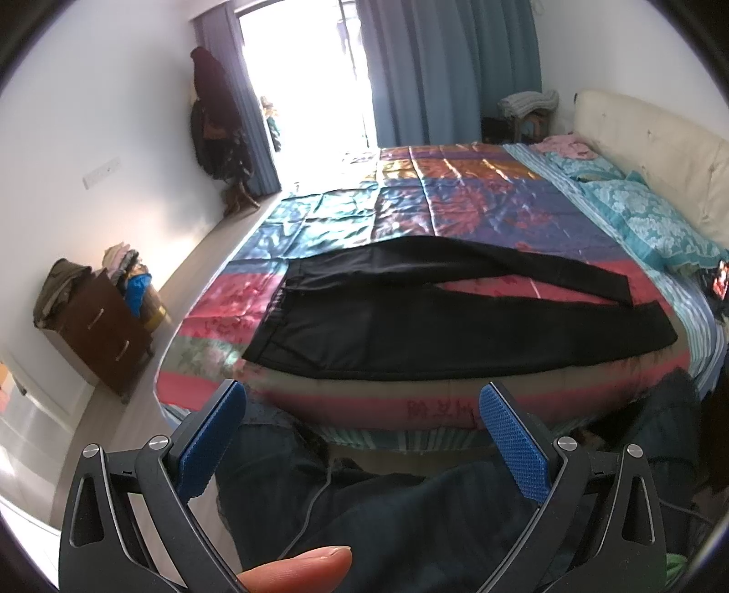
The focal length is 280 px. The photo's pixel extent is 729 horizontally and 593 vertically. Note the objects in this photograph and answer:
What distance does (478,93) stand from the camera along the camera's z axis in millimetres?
1762

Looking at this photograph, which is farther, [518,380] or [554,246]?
[554,246]

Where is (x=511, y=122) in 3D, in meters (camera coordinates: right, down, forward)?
(1.337, -1.608, 1.830)

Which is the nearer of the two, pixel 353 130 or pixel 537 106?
pixel 537 106

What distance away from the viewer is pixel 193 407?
18.55 inches

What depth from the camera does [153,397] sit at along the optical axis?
1.009 meters

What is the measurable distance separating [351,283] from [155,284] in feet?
6.275

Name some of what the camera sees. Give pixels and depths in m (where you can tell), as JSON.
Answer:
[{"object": "shiny patchwork cover", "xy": [456, 201], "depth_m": 0.893}, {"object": "brown drawer chest", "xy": [100, 329]}]

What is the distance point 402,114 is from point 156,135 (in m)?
2.109

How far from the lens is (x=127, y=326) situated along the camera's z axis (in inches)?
40.30

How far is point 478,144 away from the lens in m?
1.529

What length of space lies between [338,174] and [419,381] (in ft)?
3.934

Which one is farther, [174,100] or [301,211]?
[174,100]

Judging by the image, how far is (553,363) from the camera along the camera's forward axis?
14.67 inches

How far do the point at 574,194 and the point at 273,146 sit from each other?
2.986 meters

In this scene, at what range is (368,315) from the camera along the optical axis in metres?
0.508

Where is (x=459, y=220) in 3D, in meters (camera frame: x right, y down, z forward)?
(0.298, -0.255, 0.785)

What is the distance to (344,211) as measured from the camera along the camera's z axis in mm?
927
